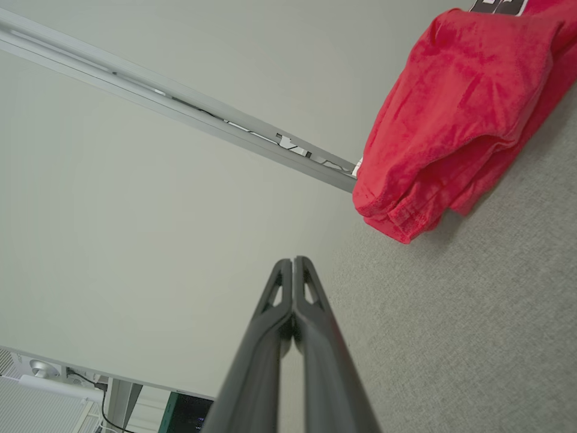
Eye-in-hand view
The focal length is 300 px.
Prompt: What's the camera depth reading for the spot at pixel (564, 247)? No need to be exact. Answer in a sentence.
Response: I'd estimate 14 cm.

Prompt: Tell me which of the spot at pixel (387, 347) and the spot at pixel (323, 86) sits nearer to the lens. Tell me briefly.
Response: Closer: the spot at pixel (387, 347)

Prompt: What's the depth of the spot at pixel (315, 157) in this frame? No need to be exact. Tell me briefly.
Response: Around 69 cm.

Prompt: In three-dimensional space, how far apart are the spot at pixel (387, 347) and the spot at pixel (82, 92)? No need to be exact. Answer in a sentence.
Response: The distance is about 69 cm.

Prompt: Say the depth of the spot at pixel (228, 219). No need to be exact. Tell me briefly.
Response: Depth: 75 cm.

